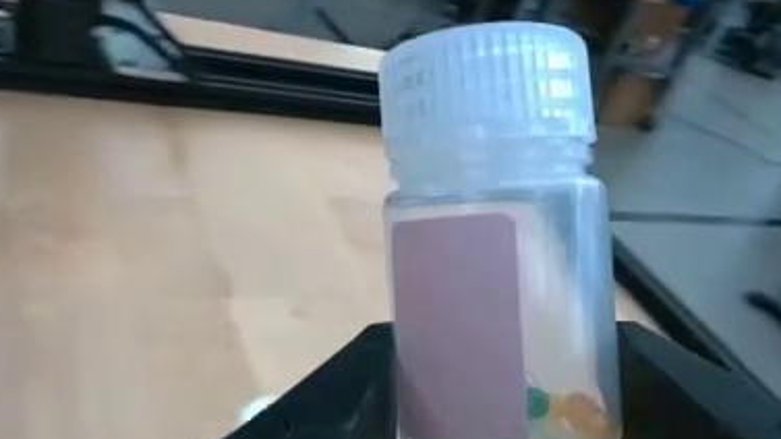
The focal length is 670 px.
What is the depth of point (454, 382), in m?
0.092
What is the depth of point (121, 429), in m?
0.269
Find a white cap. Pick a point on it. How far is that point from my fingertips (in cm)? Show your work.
Where the fingertips would meet: at (501, 348), depth: about 10.9 cm
White cap: at (485, 81), depth: about 9.1 cm
Forward = object depth - fingertip depth = 9.1 - 10.9 = -1.8 cm
Right of the fingertips: about -0.4 cm
Down from the fingertips: about -3.9 cm
Distance = sqrt(forward^2 + right^2 + down^2) = sqrt((-1.8)^2 + (-0.4)^2 + (-3.9)^2) = 4.3 cm
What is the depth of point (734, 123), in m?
4.700
